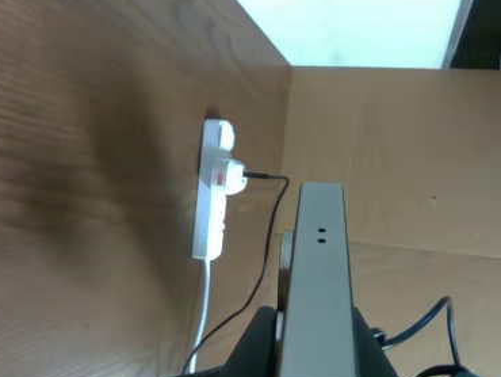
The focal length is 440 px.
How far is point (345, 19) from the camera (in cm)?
76.1
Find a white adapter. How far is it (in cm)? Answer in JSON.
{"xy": [220, 172], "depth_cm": 62.0}
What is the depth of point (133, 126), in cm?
47.6
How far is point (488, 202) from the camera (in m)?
0.944
